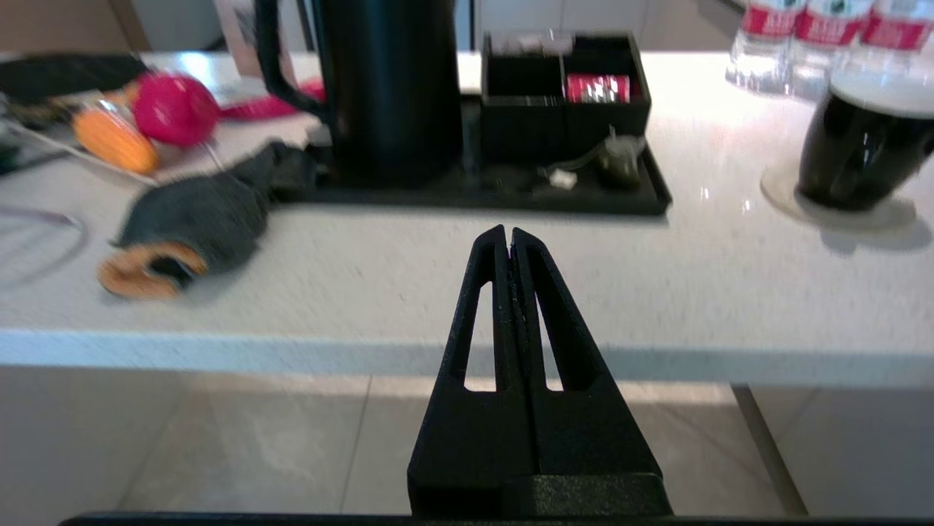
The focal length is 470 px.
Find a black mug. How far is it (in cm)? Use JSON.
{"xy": [858, 150], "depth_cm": 37.9}
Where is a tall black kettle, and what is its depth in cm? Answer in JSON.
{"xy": [391, 80], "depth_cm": 41.7}
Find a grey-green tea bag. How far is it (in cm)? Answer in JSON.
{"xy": [620, 157], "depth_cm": 43.4}
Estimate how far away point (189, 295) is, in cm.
35.5
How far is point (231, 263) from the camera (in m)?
0.356
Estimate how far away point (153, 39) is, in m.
2.821
